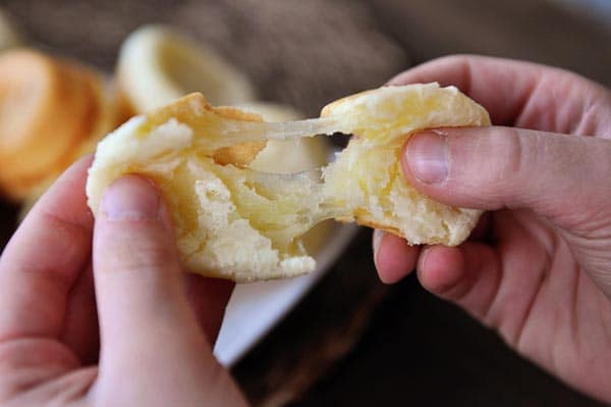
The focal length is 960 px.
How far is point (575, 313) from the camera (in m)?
0.297
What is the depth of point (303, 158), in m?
0.370
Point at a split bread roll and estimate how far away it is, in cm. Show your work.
Position in the image: (285, 203)
Edge pixels: (87, 191), (487, 123)
Apparent size = √((487 − 87)² + (191 − 123)²) = 406 px
Physical size ≈ 10.5 cm
Depth = focal length × physical size / apparent size = 960 × 10.5 / 406 = 24.8 cm
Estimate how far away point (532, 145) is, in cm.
23.3
